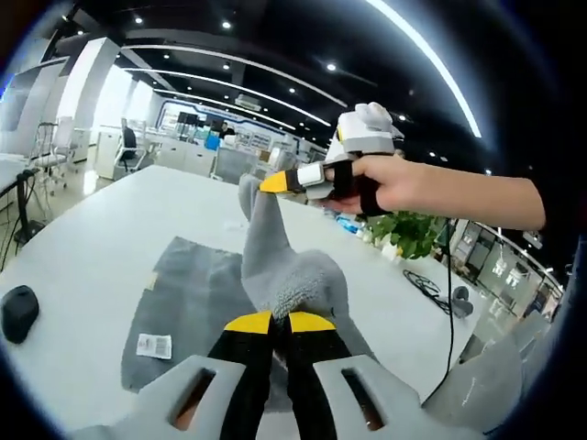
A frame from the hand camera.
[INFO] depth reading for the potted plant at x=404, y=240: 74.4 cm.
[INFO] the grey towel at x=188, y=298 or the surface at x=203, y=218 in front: The grey towel at x=188, y=298.
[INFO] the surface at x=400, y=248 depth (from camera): 76.8 cm.
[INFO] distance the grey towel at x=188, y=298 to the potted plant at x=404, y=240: 83.0 cm.
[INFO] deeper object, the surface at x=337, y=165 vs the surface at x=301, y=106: The surface at x=301, y=106.
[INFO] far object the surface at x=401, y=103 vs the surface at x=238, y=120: The surface at x=238, y=120.
